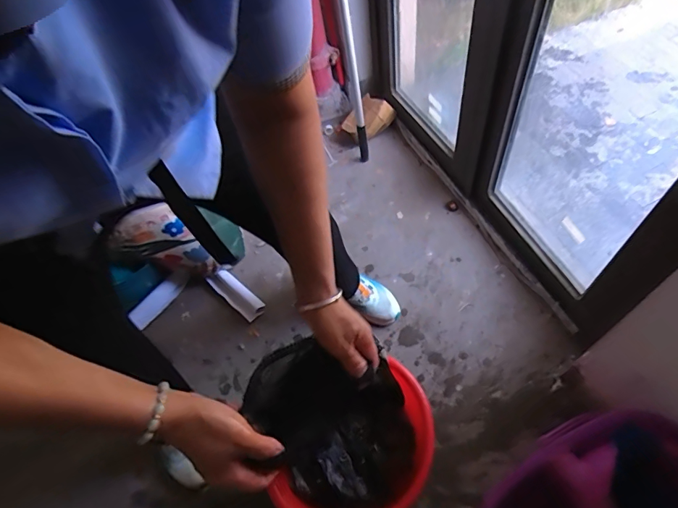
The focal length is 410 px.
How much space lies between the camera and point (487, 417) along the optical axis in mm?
971

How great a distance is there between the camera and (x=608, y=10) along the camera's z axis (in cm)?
193.2

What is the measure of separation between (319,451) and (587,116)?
1534 millimetres

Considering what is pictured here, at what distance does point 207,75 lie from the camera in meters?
0.28

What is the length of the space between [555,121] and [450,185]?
0.59 meters

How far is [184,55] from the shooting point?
0.26 m

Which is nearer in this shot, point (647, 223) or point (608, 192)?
point (647, 223)

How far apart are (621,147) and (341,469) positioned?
1.41 m

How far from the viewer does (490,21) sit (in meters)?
0.87

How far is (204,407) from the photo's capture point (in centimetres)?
41.2

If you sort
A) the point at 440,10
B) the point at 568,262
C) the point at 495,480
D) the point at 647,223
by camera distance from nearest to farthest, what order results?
the point at 647,223 → the point at 495,480 → the point at 568,262 → the point at 440,10

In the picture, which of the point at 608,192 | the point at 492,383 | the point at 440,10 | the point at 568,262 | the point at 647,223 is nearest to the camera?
the point at 647,223

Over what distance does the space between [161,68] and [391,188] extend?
1192 mm

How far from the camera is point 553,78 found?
162.6 centimetres

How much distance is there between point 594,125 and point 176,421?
5.516 feet

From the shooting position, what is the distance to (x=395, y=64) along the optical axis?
1.46 m

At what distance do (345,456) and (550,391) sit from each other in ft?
1.77

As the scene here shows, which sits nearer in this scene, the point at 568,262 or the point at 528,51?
the point at 528,51

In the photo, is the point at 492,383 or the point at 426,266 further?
the point at 426,266

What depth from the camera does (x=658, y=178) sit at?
4.215ft

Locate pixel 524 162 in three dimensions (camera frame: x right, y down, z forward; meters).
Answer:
(0.658, -0.325, 1.388)

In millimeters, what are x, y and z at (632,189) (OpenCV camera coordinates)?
(1000, -218, 1287)

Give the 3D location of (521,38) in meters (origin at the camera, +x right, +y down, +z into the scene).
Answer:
(0.381, -0.451, 0.815)
